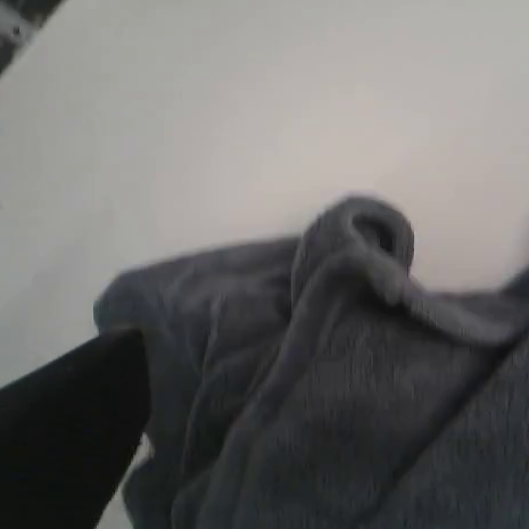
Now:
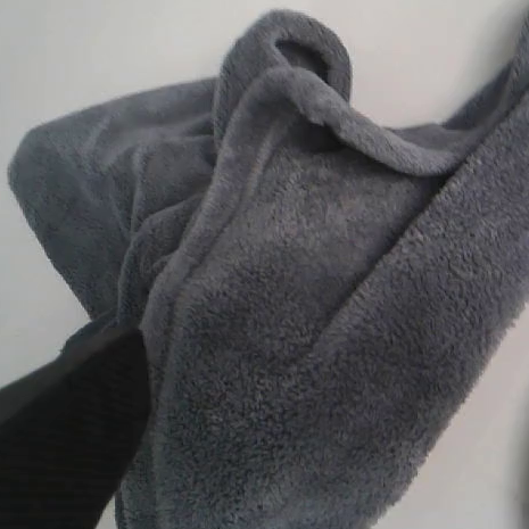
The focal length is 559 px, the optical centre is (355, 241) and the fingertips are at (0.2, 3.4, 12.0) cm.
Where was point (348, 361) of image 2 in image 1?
[416, 525]
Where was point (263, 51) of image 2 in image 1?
[341, 228]
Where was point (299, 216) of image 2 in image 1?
[368, 375]
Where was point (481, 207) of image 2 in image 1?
out of view
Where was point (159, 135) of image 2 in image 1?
[237, 286]
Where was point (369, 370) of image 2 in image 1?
out of view
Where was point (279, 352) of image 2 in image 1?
[347, 510]
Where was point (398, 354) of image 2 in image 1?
[466, 522]
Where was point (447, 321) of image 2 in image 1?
[514, 493]
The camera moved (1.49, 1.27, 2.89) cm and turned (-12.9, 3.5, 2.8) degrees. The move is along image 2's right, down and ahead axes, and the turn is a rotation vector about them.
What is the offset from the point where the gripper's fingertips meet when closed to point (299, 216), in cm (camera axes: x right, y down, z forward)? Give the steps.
In image 1: (368, 375)
Lens distortion: small
Without the rotation = (368, 375) rotated by (12.9, -3.5, -2.8) degrees = (337, 247)
Shift in x = 337 - 299 = 38 px
Pixels from centre = 337 - 355 = -18 px
Depth = (focal length * move right - pixels from centre * move ahead) / shift = (559 * 1.49 - (-18) * 2.89) / 38 = (832.91 - (-52.02)) / 38 = 884.93 / 38 = 23.3 cm
Right of the camera = (x - centre x) * depth / focal length = (299 - 355) * 23.3 / 559 = -2.3 cm
Down from the camera = (y - centre y) * depth / focal length = (216 - 241) * 23.3 / 559 = -1.0 cm
From the fingertips = (right, down, depth) - fingertips = (-2.3, -1.0, 23.3) - (0.2, 3.4, 12.0) = (-2.5, -4.4, 11.3) cm
Would the fingertips close on that exact spot? no
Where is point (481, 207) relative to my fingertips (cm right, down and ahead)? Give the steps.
In image 1: out of view, so can't triangulate
Estimated depth ~ 21.1 cm
Right of the camera = (x - centre x) * depth / focal length = (481 - 355) * 21.1 / 559 = 4.8 cm
Down from the camera = (y - centre y) * depth / focal length = (207 - 241) * 21.1 / 559 = -1.3 cm
From the fingertips = (right, down, depth) - fingertips = (4.8, -1.3, 21.1) - (0.2, 3.4, 12.0) = (4.6, -4.7, 9.1) cm
Would the fingertips close on that exact spot? no
